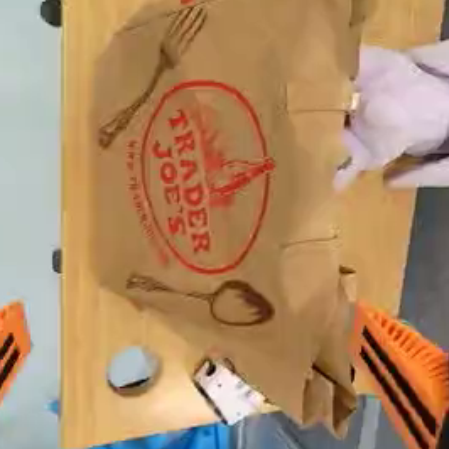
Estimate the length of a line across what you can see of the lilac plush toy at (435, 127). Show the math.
Actual size ≈ 19.6 cm
Endpoints: (433, 45), (437, 184)
Apparent size = √((437 − 433)² + (184 − 45)²) = 139 px
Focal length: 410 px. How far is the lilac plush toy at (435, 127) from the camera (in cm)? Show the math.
Distance from the camera = focal length × actual size / apparent size = 410 × 19.6 / 139 = 57.8 cm
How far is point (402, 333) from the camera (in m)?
0.151
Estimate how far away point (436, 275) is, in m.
0.729
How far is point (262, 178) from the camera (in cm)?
32.4
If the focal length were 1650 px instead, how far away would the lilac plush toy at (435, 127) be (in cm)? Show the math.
Distance from the camera = focal length × actual size / apparent size = 1650 × 19.6 / 139 = 232.7 cm
